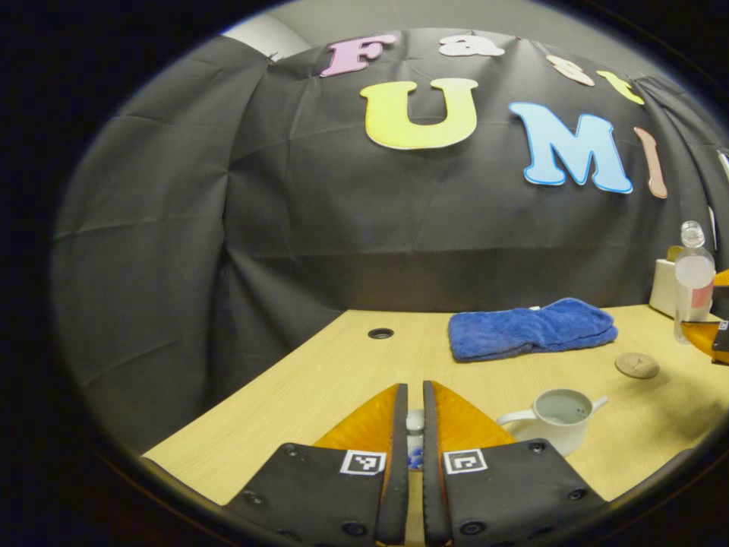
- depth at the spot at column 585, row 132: 369 millimeters
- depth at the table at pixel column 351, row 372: 377 millimeters
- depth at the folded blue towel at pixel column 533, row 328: 365 millimeters
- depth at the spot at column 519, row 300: 564 millimeters
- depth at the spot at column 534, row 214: 504 millimeters
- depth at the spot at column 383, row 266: 652 millimeters
